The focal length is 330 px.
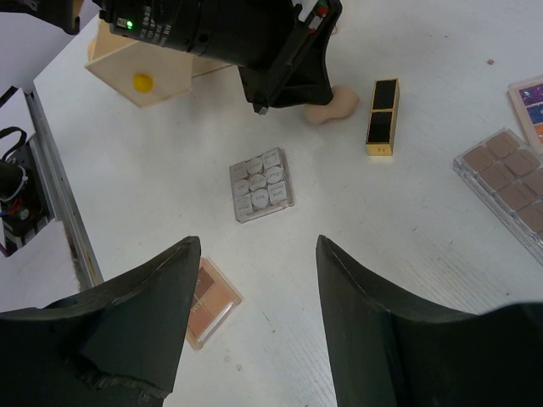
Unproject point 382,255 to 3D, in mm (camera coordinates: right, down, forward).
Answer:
(98, 42, 295)

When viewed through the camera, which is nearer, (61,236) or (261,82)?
(261,82)

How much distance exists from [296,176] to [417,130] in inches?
5.03

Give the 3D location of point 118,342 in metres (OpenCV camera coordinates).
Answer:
(-0.034, 0.030, 0.073)

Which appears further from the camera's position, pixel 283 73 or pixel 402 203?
pixel 402 203

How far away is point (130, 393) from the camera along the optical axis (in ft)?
0.263

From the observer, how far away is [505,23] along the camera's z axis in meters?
0.322

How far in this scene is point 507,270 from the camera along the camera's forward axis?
0.828 ft

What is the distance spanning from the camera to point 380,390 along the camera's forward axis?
0.231ft

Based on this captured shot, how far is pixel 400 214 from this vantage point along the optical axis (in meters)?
0.300

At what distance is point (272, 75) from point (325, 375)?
24.8cm

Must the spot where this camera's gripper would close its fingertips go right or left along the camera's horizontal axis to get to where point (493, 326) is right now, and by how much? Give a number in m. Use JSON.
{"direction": "right", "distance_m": 0.032}

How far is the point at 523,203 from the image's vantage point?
25.4 cm

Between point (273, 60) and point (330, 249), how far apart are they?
0.578 ft

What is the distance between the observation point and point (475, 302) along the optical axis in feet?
0.833

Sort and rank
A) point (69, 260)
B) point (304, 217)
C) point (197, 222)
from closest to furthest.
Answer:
point (304, 217) → point (197, 222) → point (69, 260)

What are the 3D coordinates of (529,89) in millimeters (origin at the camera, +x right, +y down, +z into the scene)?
(226, -104, 287)

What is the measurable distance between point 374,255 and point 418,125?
0.444ft

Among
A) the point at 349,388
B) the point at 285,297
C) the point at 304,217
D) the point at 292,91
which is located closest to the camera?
the point at 349,388

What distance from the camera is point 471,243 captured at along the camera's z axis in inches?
10.57

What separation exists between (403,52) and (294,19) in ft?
0.623

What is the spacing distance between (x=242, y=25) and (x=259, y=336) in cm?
26.2

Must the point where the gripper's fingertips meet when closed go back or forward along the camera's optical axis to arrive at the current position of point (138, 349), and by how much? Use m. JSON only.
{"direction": "back", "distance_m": 0.066}

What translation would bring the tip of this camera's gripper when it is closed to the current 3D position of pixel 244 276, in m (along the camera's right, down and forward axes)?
(-0.022, 0.054, 0.194)

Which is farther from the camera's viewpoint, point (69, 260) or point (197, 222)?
point (69, 260)

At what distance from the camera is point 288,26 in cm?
23.4

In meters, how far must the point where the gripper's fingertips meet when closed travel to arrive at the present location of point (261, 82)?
0.159
